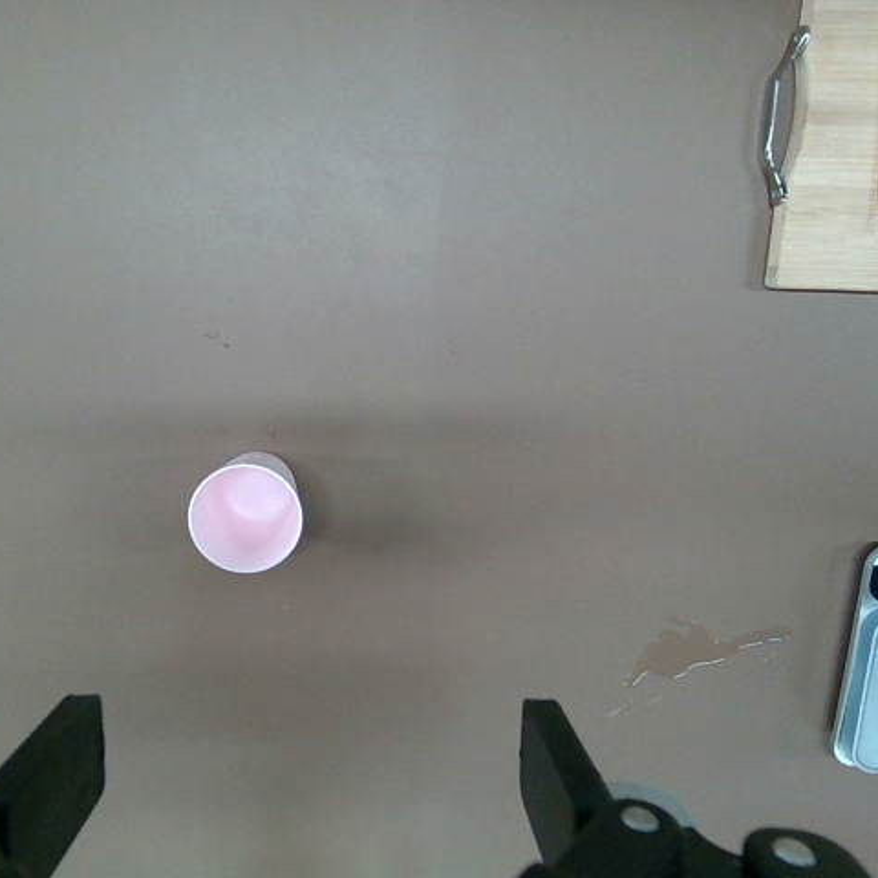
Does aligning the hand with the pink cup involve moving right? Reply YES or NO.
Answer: NO
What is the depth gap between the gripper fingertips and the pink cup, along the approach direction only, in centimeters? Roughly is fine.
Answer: 39
